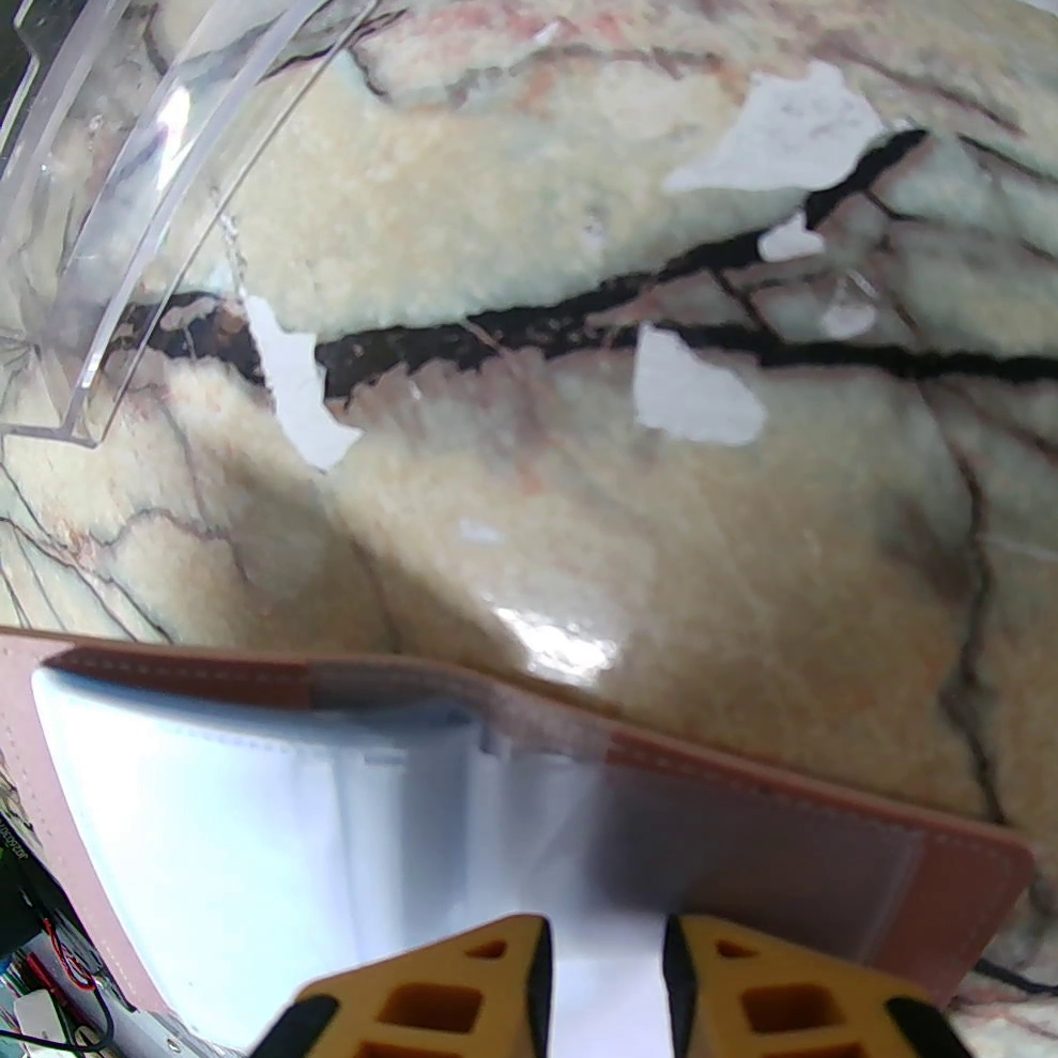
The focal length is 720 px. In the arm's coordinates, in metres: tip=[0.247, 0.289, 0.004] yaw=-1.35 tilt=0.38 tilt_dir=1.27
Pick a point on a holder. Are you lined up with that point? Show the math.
Holder: pixel (812, 822)
Going straight down, the gripper lands at: (634, 886)
Error right in the image ~ 0.022 m
Error up in the image ~ 0.016 m
Image right, in the arm's axes = (cos(yaw), sin(yaw)) = (cos(-1.35), sin(-1.35)) = (0.219, -0.976)
Image up, in the arm's axes = (-sin(yaw), cos(yaw)) = (0.976, 0.219)
Move = error right * image right + error up * image up = 0.022 * (0.219, -0.976) + 0.016 * (0.976, 0.219) = (0.020, -0.018) m
Goal = tip + move = (0.247, 0.289) + (0.020, -0.018) = (0.267, 0.271) m
Length of the move = sqrt(0.020**2 + (-0.018)**2) = 0.027 m
Lined up (within 0.02 m)? 0.027 >= 0.02, so no
